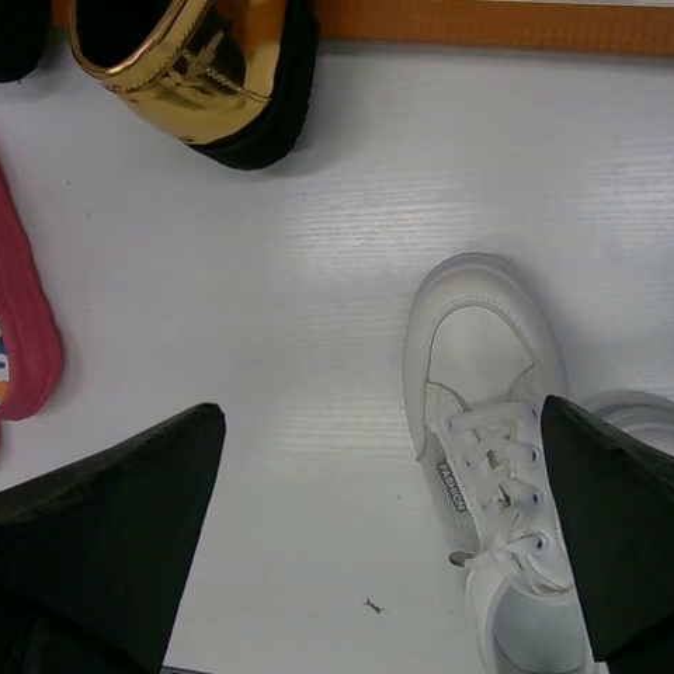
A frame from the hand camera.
[request] With left and right reversed by mistake, which of the gold loafer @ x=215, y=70 or the white sneaker would be picked as 'the one on the right'? Answer in JSON.
[reply] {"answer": "the gold loafer"}
[request] Starting at the white sneaker in the picture, which direction, right or left, leads horizontally to the gold loafer? Answer in JSON.
[reply] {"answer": "left"}
